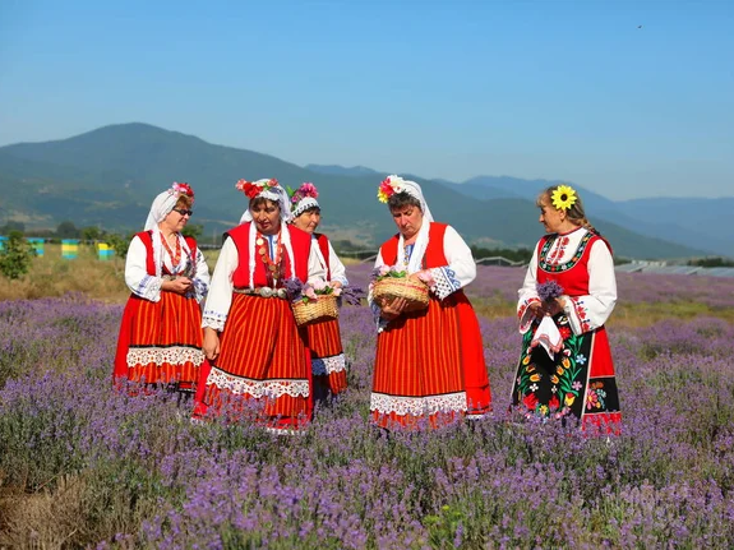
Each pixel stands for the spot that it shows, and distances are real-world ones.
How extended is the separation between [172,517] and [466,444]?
1.88 meters

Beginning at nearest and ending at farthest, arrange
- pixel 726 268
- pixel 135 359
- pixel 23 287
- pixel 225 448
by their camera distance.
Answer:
pixel 225 448 < pixel 135 359 < pixel 23 287 < pixel 726 268

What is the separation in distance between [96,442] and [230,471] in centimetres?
79

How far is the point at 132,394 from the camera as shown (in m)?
5.48

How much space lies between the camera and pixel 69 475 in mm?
3753

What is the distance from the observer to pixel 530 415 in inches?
170

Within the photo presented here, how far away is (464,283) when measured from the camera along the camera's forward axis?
459 cm

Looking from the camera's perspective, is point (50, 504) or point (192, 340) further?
point (192, 340)

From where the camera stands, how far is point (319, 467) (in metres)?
3.63

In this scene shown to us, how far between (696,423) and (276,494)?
374 cm

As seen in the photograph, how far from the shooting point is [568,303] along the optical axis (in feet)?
14.8

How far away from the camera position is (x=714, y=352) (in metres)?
9.35

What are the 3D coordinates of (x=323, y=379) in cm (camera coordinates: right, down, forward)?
(-32, 78, 598)

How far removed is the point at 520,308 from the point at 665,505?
1.68 m

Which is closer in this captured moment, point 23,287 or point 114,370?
point 114,370

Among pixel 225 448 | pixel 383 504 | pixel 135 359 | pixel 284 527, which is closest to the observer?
pixel 284 527

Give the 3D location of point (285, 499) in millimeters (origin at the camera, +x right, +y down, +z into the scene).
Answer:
(-281, 772, 2771)

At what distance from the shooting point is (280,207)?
487 cm

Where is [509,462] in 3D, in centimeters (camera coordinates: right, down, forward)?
(68, 90, 386)

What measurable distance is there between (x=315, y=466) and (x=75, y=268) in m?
17.1

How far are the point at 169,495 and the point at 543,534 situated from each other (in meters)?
1.53

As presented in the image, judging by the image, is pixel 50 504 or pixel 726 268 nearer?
pixel 50 504

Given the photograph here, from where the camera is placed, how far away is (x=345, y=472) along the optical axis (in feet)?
11.3
